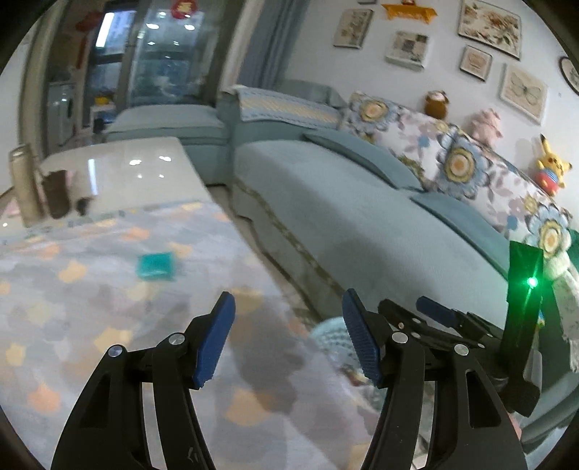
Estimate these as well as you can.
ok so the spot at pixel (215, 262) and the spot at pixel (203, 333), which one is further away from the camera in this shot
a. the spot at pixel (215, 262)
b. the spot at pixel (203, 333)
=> a
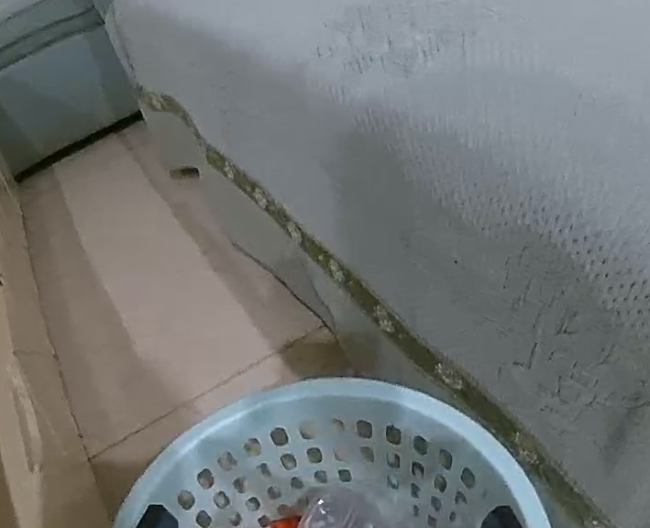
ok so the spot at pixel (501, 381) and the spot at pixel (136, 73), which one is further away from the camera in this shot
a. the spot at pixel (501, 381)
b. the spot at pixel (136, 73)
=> b
